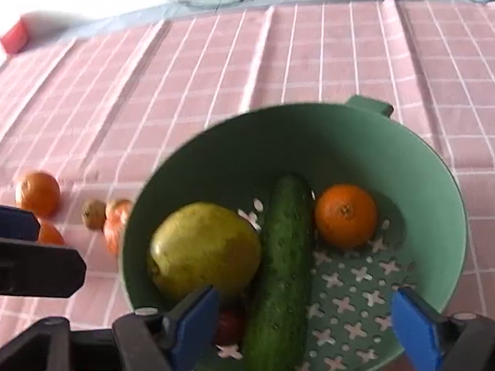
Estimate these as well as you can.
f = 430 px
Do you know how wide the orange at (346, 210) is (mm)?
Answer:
42 millimeters
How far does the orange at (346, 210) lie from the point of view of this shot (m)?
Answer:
0.281 meters
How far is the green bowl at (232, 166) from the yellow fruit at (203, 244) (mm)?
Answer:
90 millimeters
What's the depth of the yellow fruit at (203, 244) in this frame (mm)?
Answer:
224 millimeters
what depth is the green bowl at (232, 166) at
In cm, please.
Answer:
30.2 centimeters
